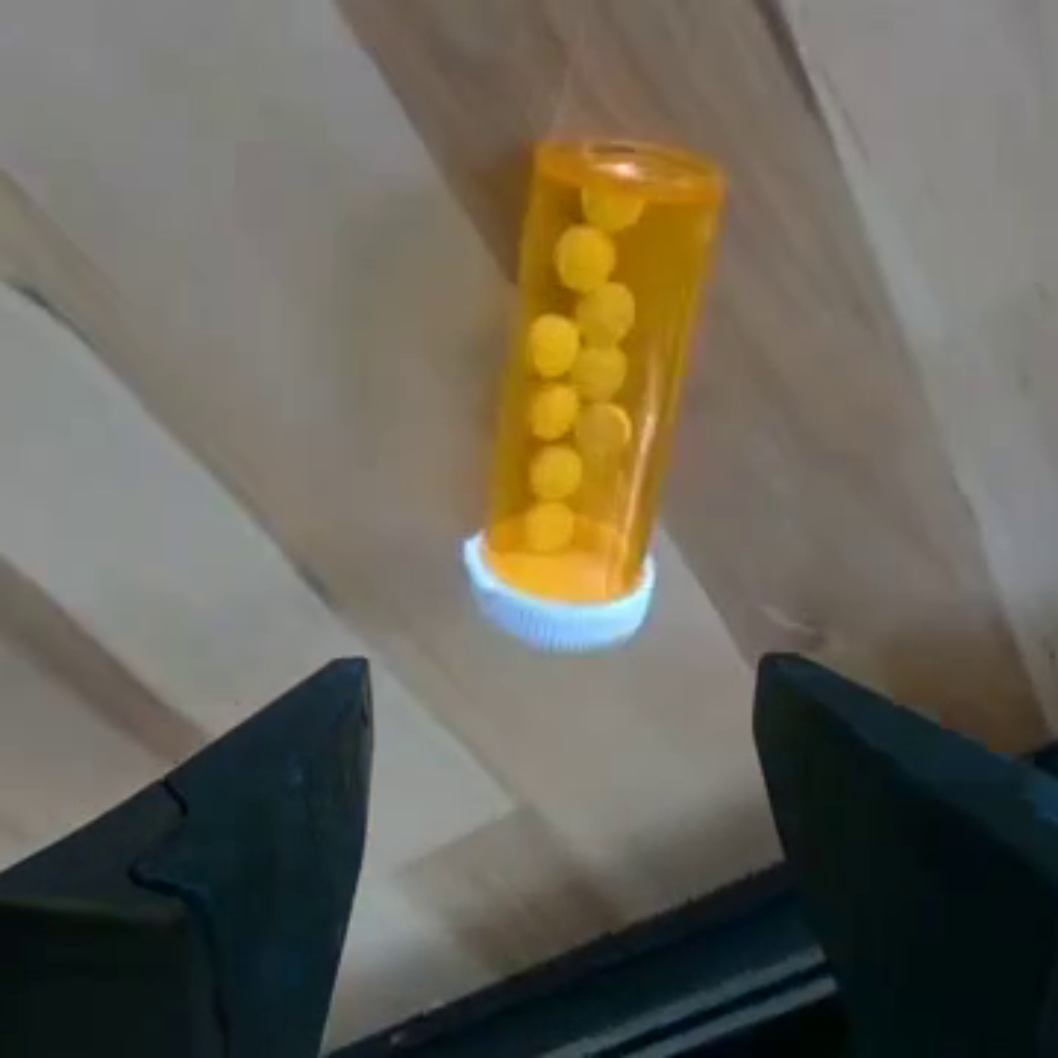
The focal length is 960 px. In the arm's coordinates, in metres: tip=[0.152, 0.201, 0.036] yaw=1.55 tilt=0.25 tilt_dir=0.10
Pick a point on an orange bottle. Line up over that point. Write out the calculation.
Orange bottle: at (580, 395)
Going straight down, the gripper lands at: (556, 521)
Gap right in the image ~ 0.004 m
Gap up in the image ~ 0.017 m
Image right, in the arm's axes = (cos(yaw), sin(yaw)) = (cos(1.55), sin(1.55)) = (0.021, 1.000)
Image up, in the arm's axes = (-sin(yaw), cos(yaw)) = (-1.000, 0.021)
Move = gap right * image right + gap up * image up = 0.004 * (0.021, 1.000) + 0.017 * (-1.000, 0.021) = (-0.017, 0.004) m
Target = tip + move = (0.152, 0.201) + (-0.017, 0.004) = (0.135, 0.205) m
Distance to move = sqrt((-0.017)**2 + 0.004**2) = 0.017 m
Lined up to begin with (within 0.02 m)? 0.017 < 0.02, so yes
